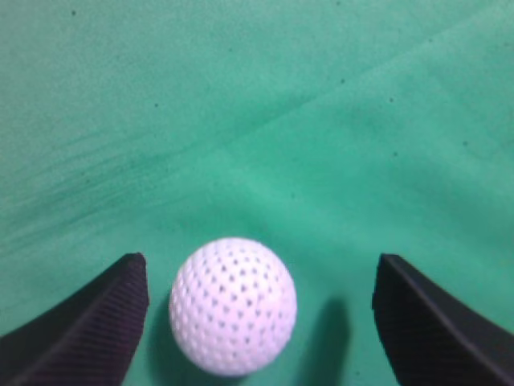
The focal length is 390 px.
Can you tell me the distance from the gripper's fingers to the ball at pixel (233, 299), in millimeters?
Around 14 mm to the ball at pixel (233, 299).
